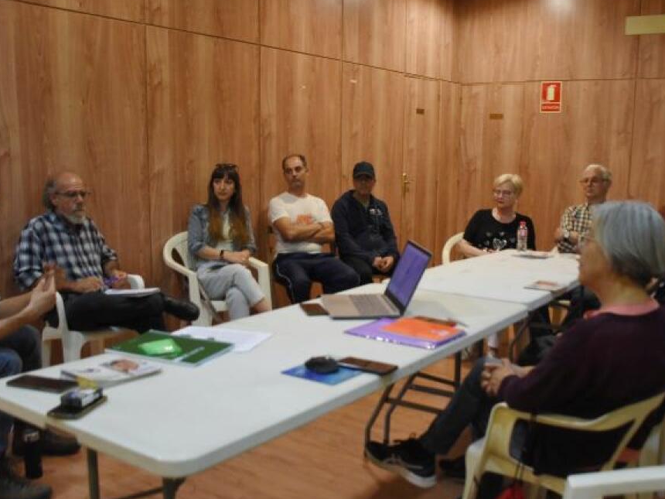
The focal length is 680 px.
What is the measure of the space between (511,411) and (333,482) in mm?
1111

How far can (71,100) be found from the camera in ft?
12.1

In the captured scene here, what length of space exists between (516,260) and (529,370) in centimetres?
198

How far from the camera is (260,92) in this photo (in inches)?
190

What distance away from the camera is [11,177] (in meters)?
3.47

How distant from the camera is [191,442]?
4.53 feet

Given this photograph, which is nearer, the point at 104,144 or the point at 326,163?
the point at 104,144

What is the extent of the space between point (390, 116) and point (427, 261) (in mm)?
3889

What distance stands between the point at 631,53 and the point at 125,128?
191 inches

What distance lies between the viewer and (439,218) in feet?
23.7

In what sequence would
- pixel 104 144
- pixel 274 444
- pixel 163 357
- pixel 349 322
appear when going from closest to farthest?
pixel 163 357
pixel 349 322
pixel 274 444
pixel 104 144

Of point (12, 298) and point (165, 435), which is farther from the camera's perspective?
point (12, 298)

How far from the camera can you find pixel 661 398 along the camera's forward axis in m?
1.82

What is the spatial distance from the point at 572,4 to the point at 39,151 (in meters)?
5.28

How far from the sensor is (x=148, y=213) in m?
4.18

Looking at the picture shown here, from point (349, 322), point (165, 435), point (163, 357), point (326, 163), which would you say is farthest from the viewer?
point (326, 163)

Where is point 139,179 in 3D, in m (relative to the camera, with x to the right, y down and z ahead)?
(-1.16, -0.42, 4.11)

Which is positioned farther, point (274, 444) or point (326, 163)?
point (326, 163)

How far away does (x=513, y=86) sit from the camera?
6984mm

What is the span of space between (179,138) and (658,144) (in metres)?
4.58

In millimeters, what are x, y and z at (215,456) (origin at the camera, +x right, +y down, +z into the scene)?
(-234, 414, 1361)

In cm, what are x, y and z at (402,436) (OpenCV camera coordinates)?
(33, 87, 318)

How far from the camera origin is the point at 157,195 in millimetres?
4223
